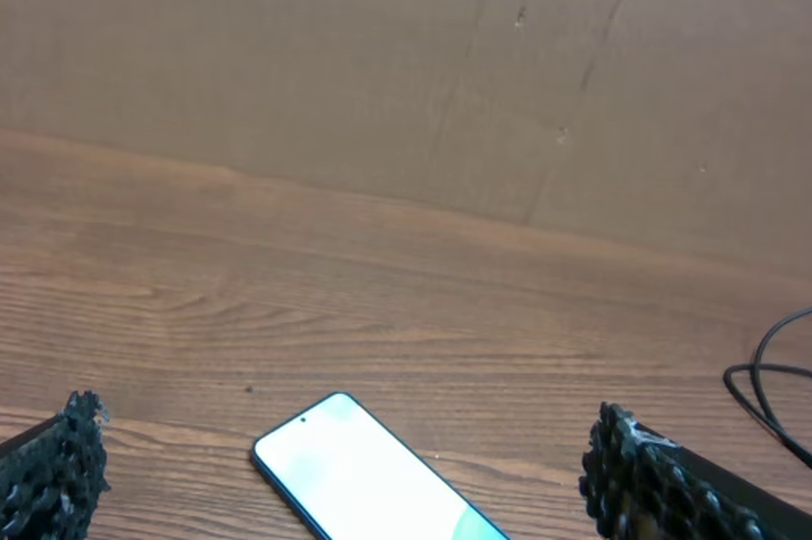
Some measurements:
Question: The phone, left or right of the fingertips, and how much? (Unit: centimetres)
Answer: right: 0.5 cm

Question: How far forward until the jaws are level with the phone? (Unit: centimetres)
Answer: 12.0 cm

